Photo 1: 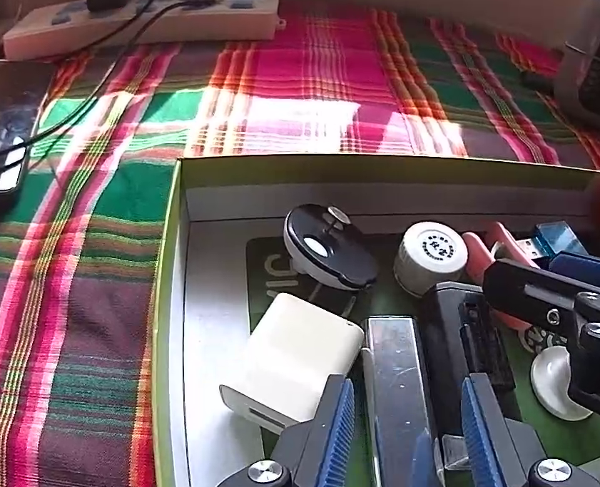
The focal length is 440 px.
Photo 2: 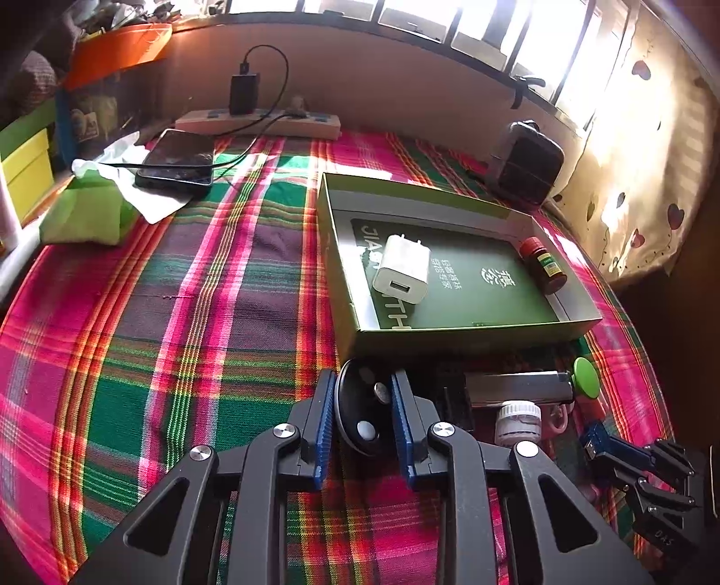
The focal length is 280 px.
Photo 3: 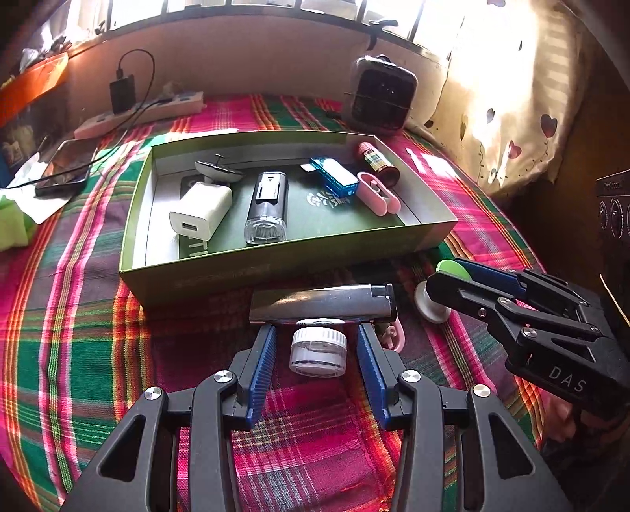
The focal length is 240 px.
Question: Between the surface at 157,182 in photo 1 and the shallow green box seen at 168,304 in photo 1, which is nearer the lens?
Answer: the shallow green box seen at 168,304 in photo 1

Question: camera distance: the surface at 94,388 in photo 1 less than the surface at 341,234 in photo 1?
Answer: yes

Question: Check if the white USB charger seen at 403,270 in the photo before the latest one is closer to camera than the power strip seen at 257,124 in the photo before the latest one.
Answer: yes

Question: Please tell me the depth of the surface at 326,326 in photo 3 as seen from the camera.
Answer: 11.8 cm

